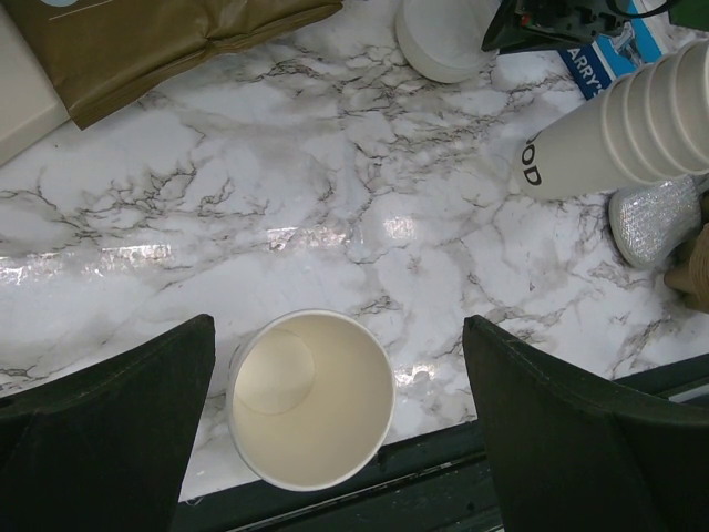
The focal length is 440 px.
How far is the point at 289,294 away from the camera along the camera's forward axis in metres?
0.33

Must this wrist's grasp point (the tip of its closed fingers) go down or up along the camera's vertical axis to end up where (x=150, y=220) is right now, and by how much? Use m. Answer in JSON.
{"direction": "up", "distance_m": 0.054}

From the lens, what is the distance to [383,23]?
0.38m

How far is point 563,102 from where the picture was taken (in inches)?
18.06

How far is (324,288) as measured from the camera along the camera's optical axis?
339mm

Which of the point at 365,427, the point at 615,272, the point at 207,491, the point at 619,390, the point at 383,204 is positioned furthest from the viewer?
the point at 615,272

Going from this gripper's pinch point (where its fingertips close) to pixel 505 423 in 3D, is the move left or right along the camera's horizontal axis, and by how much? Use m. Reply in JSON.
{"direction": "right", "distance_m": 0.044}

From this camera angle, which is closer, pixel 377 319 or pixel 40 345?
pixel 40 345

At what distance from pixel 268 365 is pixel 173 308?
0.08 metres

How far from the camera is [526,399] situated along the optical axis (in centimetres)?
9.6

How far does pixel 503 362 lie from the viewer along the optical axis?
110mm

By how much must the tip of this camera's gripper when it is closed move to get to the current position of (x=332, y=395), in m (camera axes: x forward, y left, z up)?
(0.149, 0.011, -0.066)

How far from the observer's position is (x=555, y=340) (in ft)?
1.39

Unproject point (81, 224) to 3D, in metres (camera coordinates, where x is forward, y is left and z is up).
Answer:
(0.279, 0.179, 0.030)

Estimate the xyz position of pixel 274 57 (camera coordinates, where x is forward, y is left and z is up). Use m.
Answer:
(0.339, 0.066, 0.169)

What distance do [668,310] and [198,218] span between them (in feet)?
1.69

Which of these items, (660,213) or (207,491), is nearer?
(207,491)

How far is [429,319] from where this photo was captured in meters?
0.37

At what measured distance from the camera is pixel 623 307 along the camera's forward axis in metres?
0.47

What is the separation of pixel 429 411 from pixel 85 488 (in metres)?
0.32

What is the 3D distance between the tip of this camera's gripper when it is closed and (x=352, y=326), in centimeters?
8.2

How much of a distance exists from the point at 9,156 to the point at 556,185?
0.41 m

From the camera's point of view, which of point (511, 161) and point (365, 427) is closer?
point (365, 427)

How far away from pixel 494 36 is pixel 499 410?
1.066 ft

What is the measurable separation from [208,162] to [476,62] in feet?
0.81

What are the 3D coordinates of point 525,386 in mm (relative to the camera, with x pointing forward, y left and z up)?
(96, -37, -25)

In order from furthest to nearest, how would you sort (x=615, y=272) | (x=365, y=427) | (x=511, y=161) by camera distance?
(x=615, y=272)
(x=511, y=161)
(x=365, y=427)
